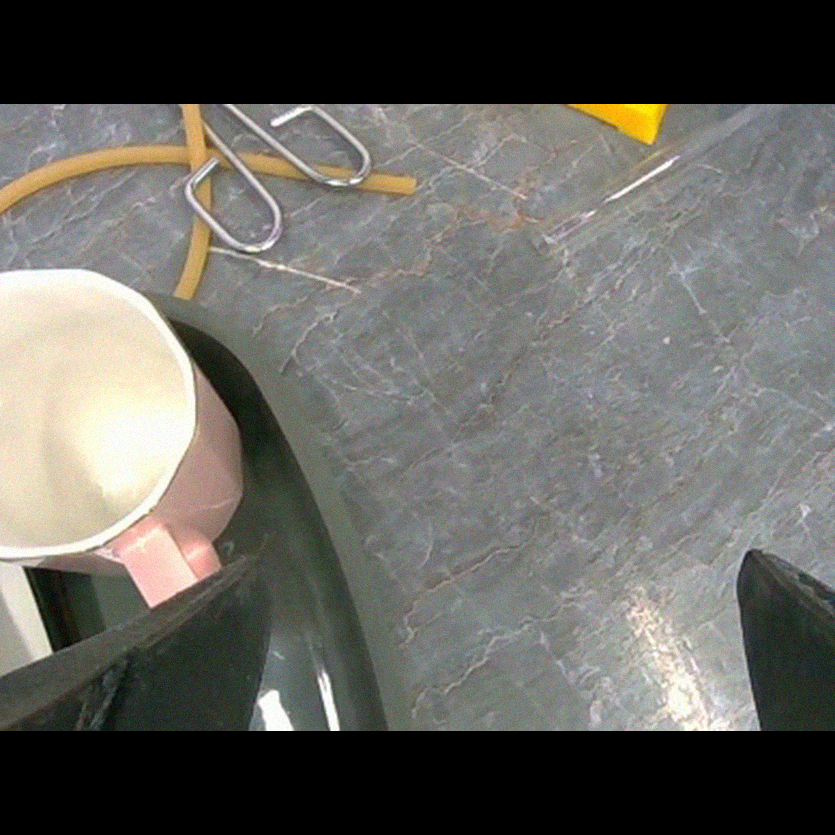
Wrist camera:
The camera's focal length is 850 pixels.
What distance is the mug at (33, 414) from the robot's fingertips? about 18.3 cm
